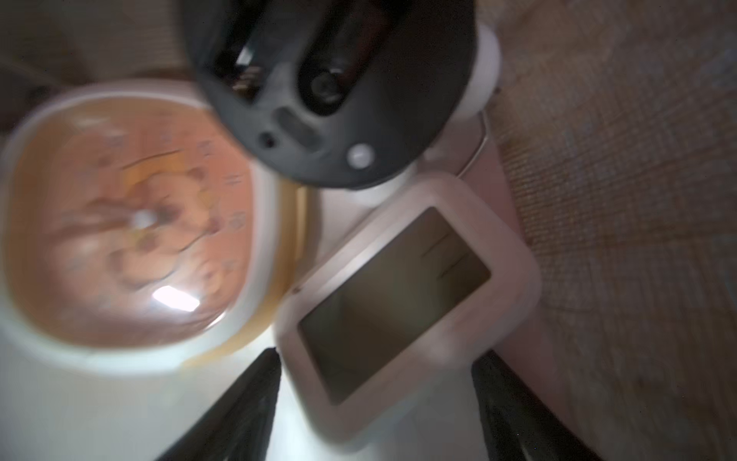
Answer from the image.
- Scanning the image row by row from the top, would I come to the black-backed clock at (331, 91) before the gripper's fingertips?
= yes
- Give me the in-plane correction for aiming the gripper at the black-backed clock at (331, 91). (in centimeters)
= 1.0 left and 8.7 up
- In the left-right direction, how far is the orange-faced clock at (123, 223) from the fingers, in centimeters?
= 8.6 left
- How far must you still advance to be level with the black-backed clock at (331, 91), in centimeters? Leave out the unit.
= 0.9
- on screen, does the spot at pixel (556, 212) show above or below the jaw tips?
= above
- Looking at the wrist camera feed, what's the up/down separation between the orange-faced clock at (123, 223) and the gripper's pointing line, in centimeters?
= 4.7 up
